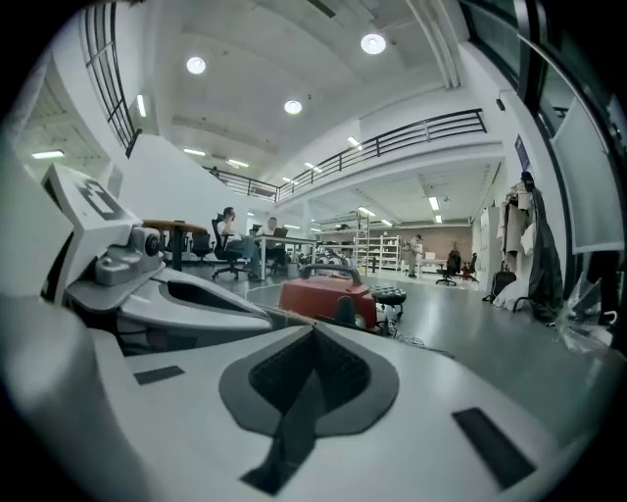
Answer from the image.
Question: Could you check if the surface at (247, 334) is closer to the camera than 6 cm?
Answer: No.

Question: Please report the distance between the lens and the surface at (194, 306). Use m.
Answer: Approximately 0.073 m.

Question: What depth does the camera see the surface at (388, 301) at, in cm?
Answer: Close to 88.1 cm.

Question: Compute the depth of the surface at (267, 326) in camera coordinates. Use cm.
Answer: About 9.7 cm from the camera.

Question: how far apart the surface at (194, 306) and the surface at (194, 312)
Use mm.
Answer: Estimated: 7 mm.

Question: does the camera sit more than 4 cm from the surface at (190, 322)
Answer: Yes.

